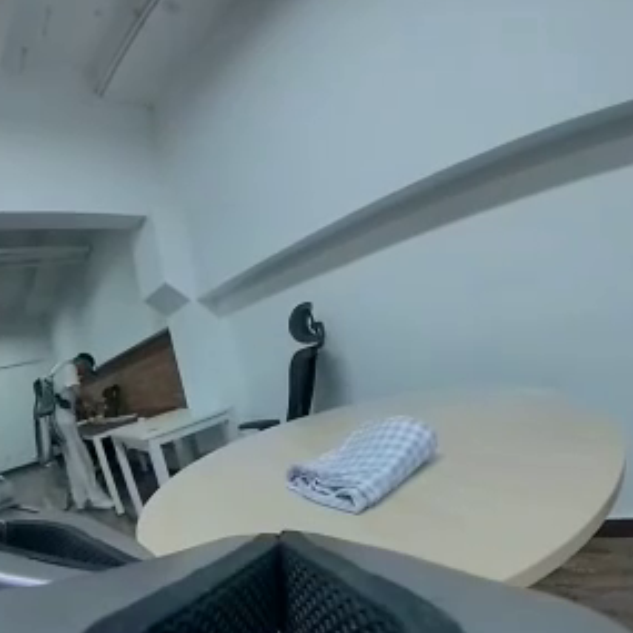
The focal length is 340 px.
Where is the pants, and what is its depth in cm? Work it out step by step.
Position in the image: (363, 460)
Edges: (309, 499), (431, 429)
Span in the image = sqrt((431 - 309)**2 + (499 - 429)**2) = 141 px
Real span ~ 23.4 cm
Distance from the camera = focal length * real span / span in the image = 340 * 23.4 / 141 = 56.4 cm
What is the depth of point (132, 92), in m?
1.942
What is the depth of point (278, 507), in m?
0.530
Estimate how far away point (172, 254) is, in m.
2.118
